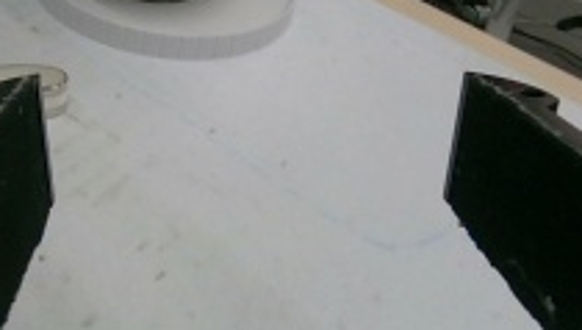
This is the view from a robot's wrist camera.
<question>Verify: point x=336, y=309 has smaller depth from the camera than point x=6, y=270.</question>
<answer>Nope</answer>
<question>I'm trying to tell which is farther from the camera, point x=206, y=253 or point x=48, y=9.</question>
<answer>point x=48, y=9</answer>
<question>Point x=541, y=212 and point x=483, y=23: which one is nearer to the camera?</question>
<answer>point x=541, y=212</answer>
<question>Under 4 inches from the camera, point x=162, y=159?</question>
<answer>Nope</answer>
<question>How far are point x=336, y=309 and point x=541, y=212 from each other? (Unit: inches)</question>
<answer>5.6</answer>
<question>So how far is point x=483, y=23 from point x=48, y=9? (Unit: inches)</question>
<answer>68.8</answer>
